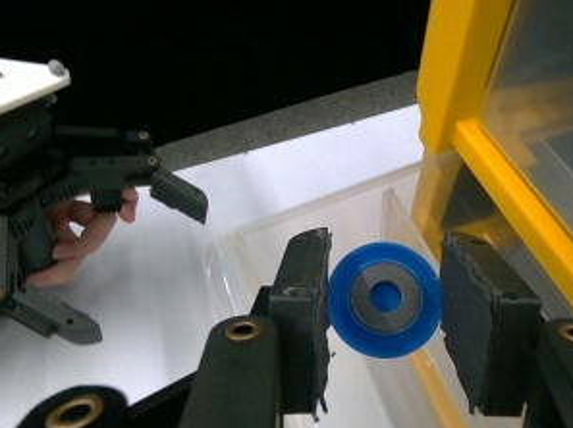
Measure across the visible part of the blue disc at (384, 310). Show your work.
Physical span ≈ 2.4 cm
Endpoints: (384, 241), (384, 357)
Span in the image = 357 - 241 = 116 px
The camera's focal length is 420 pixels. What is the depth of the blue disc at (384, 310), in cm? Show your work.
Depth = focal length * physical span / span in the image = 420 * 2.4 / 116 = 8.7 cm
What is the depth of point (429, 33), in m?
0.155
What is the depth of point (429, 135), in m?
0.174
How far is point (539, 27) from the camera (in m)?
0.126
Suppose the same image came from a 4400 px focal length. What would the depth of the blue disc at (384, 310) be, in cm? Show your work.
Depth = focal length * physical span / span in the image = 4400 * 2.4 / 116 = 91.0 cm
